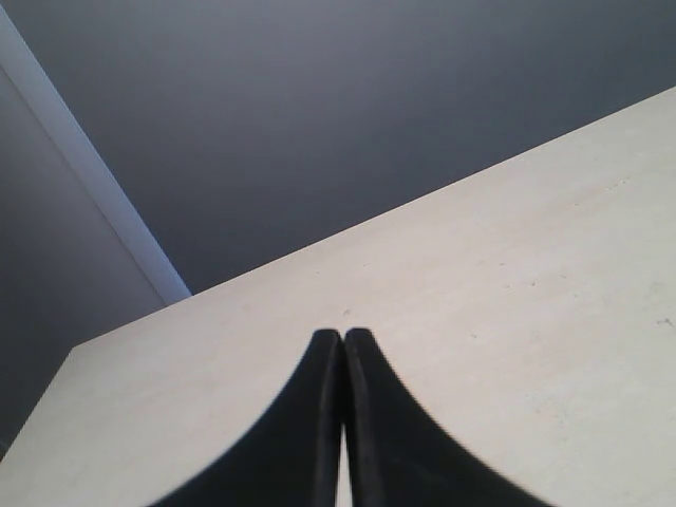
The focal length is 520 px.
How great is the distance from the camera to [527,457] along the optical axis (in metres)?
0.312

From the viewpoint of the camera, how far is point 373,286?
1.798ft

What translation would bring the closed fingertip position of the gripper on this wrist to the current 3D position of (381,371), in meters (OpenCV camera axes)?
(0.007, -0.004, -0.018)

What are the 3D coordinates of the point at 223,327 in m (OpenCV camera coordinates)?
(-0.131, 0.114, 0.605)

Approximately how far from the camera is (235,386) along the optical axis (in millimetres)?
498

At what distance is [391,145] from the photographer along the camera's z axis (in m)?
0.940

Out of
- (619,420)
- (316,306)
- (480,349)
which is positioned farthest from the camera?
(316,306)

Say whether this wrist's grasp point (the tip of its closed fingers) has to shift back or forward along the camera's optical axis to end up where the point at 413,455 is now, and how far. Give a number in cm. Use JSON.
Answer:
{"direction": "back", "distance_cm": 5.0}

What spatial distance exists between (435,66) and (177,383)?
25.47 inches

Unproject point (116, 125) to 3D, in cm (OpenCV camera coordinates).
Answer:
(-37.0, -17.7, 88.5)

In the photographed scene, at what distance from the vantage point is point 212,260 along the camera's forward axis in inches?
39.31

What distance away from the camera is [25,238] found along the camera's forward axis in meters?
0.945

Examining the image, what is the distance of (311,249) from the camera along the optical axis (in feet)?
2.265

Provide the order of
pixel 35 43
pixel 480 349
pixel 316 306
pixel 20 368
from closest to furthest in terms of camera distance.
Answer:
pixel 480 349 → pixel 316 306 → pixel 35 43 → pixel 20 368

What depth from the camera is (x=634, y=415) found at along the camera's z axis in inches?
12.07

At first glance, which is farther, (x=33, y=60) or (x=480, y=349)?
(x=33, y=60)

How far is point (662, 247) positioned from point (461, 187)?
277 mm

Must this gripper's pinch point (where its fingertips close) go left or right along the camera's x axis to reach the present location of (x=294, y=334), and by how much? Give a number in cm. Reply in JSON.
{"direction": "left", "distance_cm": 4.5}

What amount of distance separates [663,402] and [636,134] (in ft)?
1.305

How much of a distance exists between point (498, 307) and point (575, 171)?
0.788 ft

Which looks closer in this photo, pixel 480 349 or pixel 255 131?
pixel 480 349

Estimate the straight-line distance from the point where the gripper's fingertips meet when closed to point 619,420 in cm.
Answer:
26.3

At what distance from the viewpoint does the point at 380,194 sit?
3.206ft

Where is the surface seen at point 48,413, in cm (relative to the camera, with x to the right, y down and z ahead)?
(-33.0, 21.0, 60.2)

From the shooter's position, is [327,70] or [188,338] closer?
[188,338]

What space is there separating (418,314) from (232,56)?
0.571m

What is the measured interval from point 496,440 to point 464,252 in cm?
23.1
